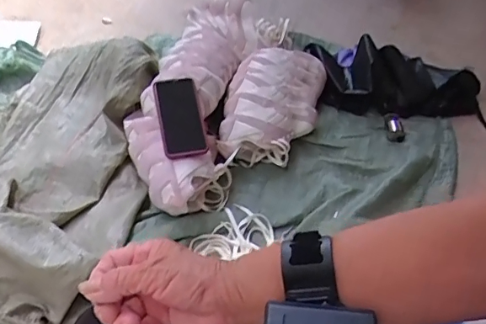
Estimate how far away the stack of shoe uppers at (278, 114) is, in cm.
110.8
